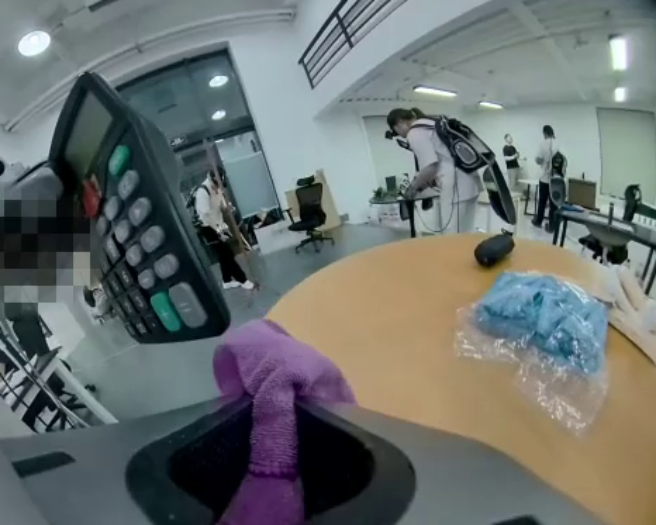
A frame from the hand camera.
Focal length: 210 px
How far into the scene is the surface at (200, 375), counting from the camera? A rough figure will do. Looking through the camera, the surface at (200, 375) is about 1.3 meters away.
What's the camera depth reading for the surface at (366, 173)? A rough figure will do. The surface at (366, 173) sits 5.0 meters from the camera.
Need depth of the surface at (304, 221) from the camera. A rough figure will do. The image puts the surface at (304, 221) at a depth of 3.5 meters.
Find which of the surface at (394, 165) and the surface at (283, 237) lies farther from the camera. Of the two, the surface at (394, 165) and the surface at (283, 237), the farther is the surface at (394, 165).
